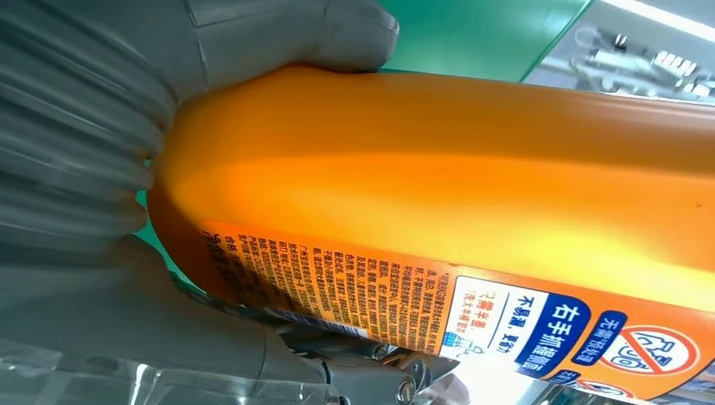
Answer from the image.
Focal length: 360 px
**Question:** What's the camera's distance to pixel x=344, y=176, in mm? Leave out the unit.
**Answer:** 77

**Question:** depth of pixel x=389, y=173
Answer in mm. Leave out the unit.
**Answer:** 76

**Question:** In this picture, how far from the camera is pixel x=434, y=187, in mm? Leave out the unit.
**Answer:** 74

